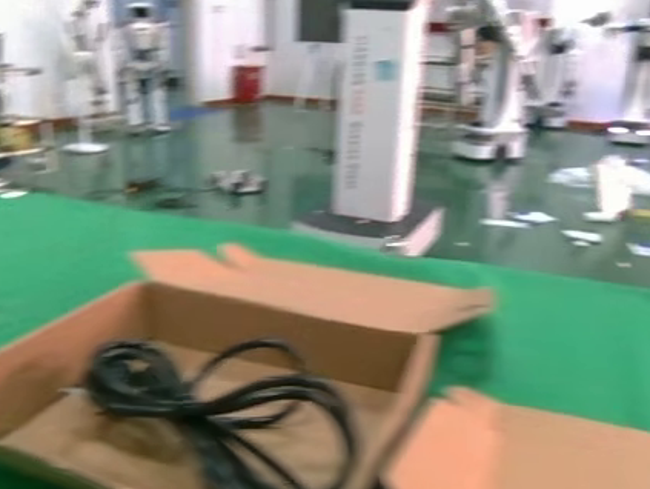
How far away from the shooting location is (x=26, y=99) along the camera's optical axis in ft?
16.03

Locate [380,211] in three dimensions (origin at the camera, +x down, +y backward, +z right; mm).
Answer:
(-140, -2629, 240)

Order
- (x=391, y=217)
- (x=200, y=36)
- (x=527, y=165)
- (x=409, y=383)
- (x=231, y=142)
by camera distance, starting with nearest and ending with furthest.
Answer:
(x=409, y=383) < (x=391, y=217) < (x=527, y=165) < (x=231, y=142) < (x=200, y=36)

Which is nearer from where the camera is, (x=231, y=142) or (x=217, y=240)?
(x=217, y=240)

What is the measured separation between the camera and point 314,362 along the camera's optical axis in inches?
18.37

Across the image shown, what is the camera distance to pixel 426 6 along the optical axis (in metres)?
2.53

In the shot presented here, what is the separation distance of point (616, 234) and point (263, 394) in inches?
144.46

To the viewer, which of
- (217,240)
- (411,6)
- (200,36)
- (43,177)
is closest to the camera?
(217,240)

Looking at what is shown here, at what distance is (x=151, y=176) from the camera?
4.55 metres

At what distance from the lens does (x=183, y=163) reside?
497.8cm

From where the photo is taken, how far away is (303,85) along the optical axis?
283.92 inches

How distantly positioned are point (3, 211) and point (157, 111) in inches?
222.23

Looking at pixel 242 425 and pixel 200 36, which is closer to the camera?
pixel 242 425

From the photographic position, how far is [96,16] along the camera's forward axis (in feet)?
19.02

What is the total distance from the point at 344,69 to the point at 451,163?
2.99m

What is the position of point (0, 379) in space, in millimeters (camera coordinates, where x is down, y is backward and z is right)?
(85, -374, -204)

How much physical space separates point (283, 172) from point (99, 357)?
4.49 meters

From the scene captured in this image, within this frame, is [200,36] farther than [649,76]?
Yes

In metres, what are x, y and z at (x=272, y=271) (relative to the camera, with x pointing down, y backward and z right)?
(0.030, -0.668, -0.057)

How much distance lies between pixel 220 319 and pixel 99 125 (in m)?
6.11

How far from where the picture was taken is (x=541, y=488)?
315 millimetres

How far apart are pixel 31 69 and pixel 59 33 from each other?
3.346 feet

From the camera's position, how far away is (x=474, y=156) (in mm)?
5448
